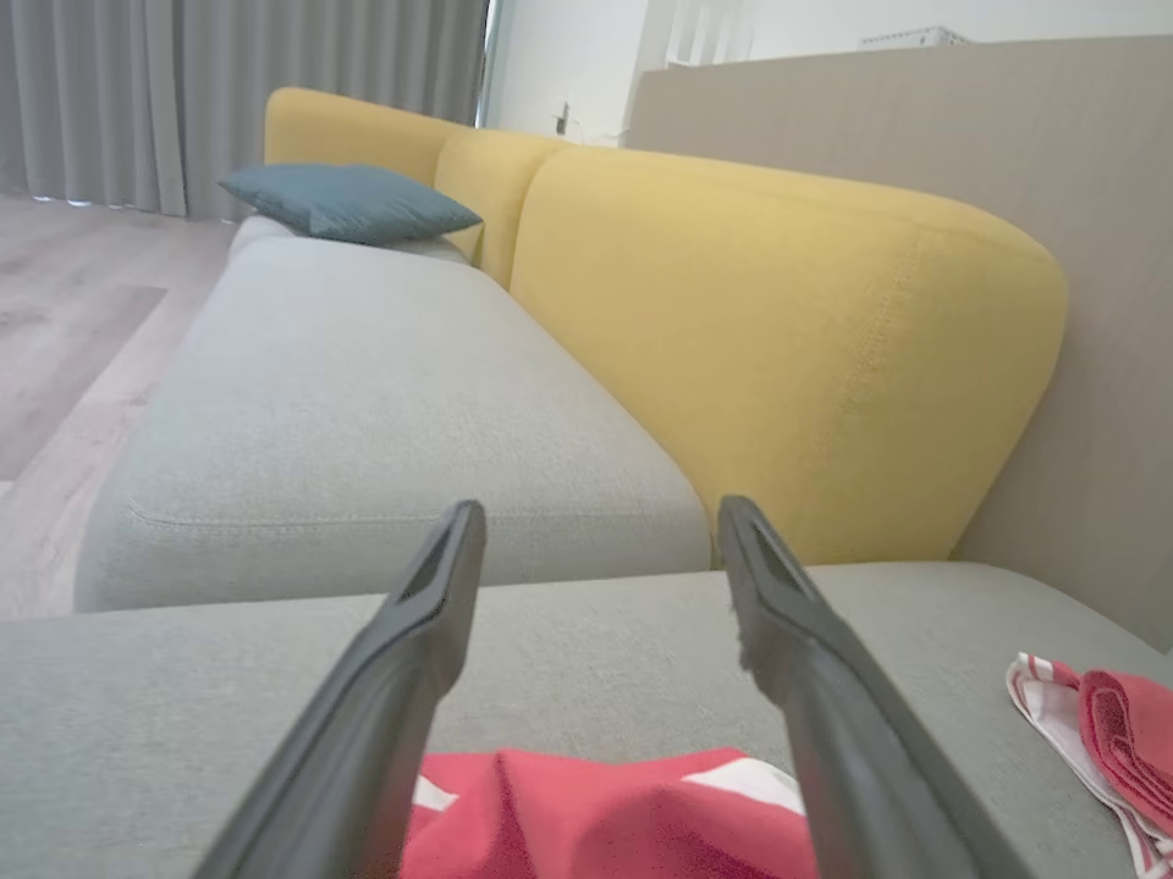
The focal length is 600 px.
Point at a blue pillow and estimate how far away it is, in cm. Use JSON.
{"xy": [345, 203], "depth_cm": 137.1}
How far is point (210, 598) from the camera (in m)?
0.431
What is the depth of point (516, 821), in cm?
14.3
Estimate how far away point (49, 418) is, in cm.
107.9
